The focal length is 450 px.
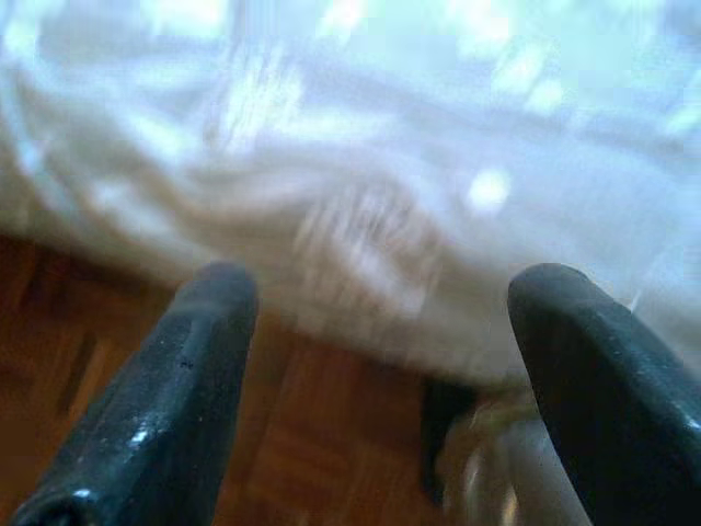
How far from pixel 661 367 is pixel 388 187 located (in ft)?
0.590

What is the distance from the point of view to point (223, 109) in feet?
0.793

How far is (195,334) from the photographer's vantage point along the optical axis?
68 millimetres

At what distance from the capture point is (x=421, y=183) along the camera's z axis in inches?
9.01

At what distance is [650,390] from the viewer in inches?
2.36

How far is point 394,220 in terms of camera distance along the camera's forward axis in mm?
233

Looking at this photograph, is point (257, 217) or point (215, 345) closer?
point (215, 345)

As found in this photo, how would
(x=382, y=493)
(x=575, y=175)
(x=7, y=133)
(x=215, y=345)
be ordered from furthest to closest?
(x=382, y=493)
(x=7, y=133)
(x=575, y=175)
(x=215, y=345)

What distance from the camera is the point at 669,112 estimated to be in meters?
0.221

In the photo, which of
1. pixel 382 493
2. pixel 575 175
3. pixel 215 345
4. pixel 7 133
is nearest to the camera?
pixel 215 345

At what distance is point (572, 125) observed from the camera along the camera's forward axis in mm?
223

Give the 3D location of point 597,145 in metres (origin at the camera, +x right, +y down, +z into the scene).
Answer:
(0.127, -0.062, 0.221)

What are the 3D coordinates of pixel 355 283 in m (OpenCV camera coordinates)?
(0.002, 0.010, 0.254)

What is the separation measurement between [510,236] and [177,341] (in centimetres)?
19.2

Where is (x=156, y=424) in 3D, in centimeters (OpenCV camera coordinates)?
(-2.5, 2.0, 5.5)

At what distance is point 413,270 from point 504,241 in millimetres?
50

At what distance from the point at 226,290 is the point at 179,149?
19.0 centimetres

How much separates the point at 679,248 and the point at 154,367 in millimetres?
245

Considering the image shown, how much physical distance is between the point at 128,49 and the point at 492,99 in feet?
0.680

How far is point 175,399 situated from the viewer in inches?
2.30

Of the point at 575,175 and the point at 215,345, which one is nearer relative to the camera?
the point at 215,345

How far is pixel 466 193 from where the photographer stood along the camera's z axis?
8.88 inches
